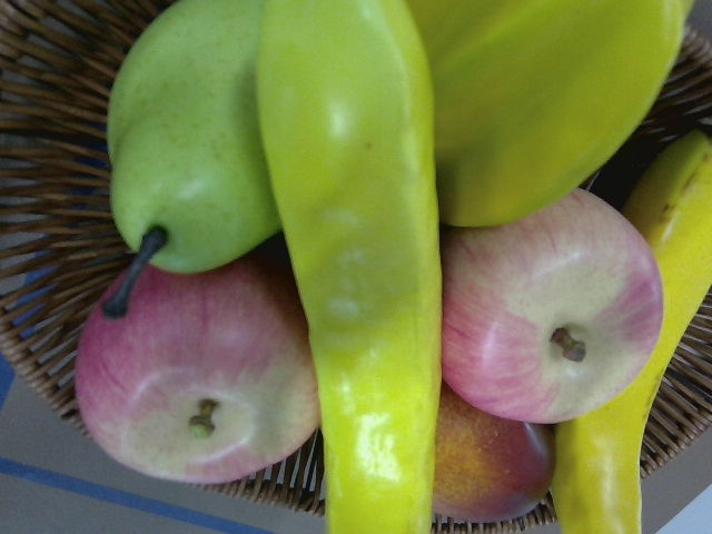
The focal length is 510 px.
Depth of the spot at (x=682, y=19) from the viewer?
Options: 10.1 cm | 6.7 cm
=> 10.1 cm
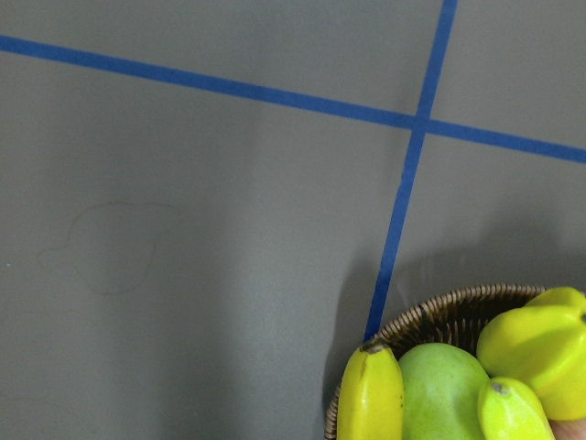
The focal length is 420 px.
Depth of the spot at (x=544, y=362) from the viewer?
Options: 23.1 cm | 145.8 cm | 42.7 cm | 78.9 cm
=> 23.1 cm
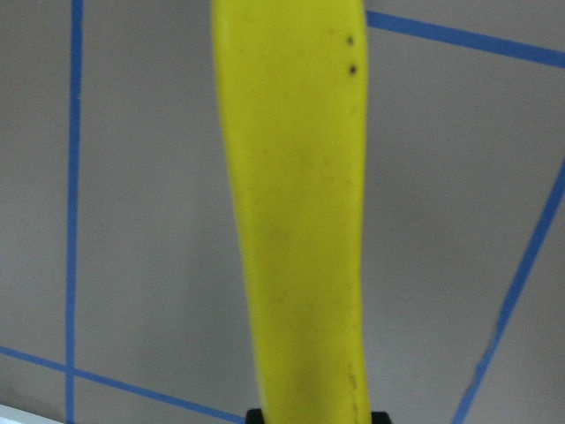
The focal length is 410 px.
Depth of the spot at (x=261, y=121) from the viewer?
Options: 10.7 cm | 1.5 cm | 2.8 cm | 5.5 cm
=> 10.7 cm
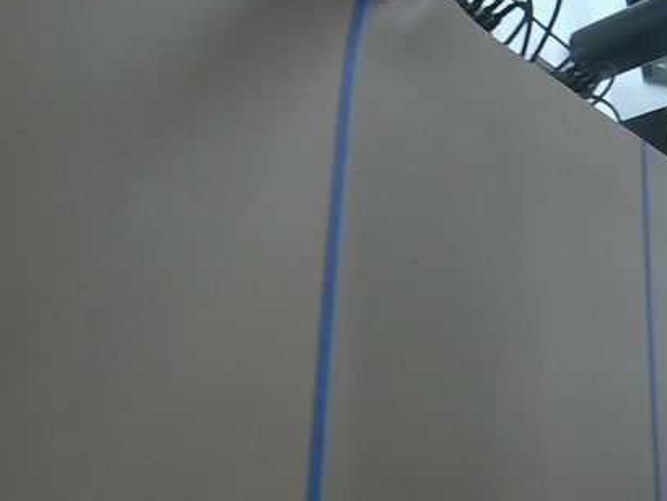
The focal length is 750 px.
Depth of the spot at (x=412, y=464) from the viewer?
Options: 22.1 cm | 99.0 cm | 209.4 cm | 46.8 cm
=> 46.8 cm
